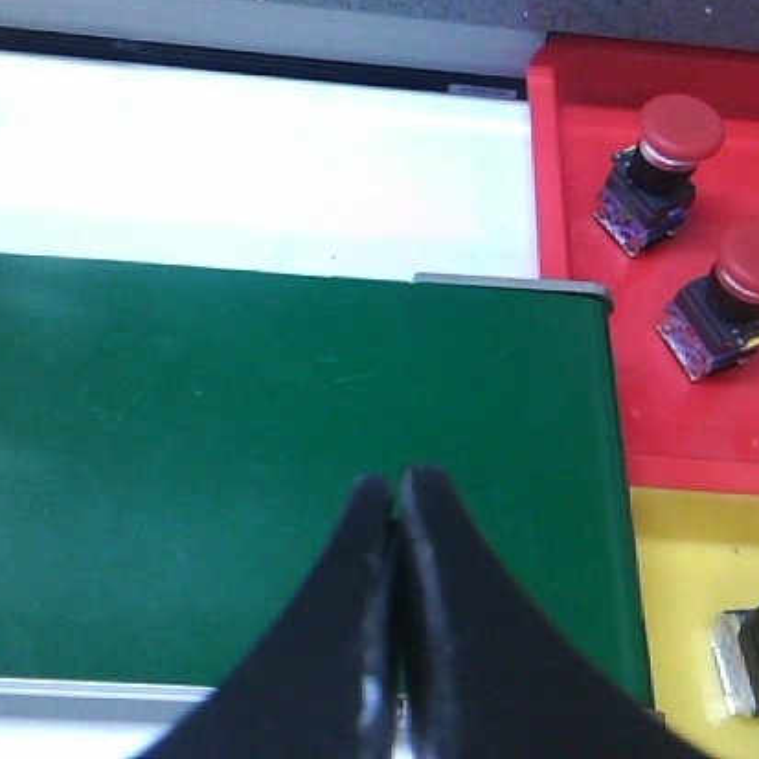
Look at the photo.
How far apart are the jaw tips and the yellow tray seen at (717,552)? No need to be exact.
30 centimeters

